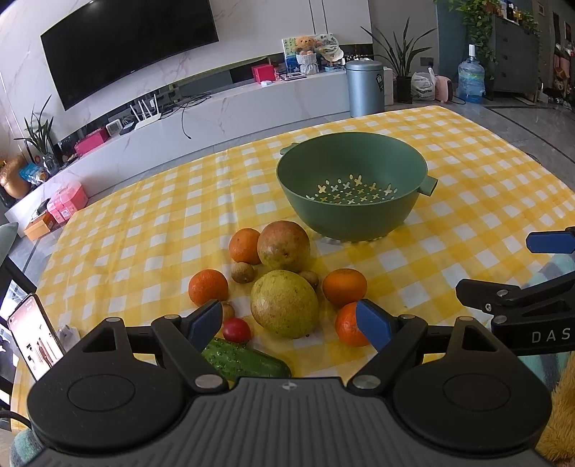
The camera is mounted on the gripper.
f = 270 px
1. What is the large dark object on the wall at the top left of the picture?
It is a flat-screen television.
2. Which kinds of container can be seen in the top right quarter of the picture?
A green colander, a grey bin and a large water bottle
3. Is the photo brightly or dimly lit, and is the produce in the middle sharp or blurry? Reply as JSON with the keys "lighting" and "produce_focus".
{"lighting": "bright", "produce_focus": "sharp"}
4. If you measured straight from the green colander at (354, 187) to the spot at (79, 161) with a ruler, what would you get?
Approximately 1.918 metres.
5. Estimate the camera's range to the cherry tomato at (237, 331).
Approximately 0.253 metres.
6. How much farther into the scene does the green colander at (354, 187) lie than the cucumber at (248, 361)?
Approximately 0.205 metres.
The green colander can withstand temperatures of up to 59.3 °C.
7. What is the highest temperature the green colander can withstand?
59.3 °C
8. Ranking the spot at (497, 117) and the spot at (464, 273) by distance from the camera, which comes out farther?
The spot at (497, 117).
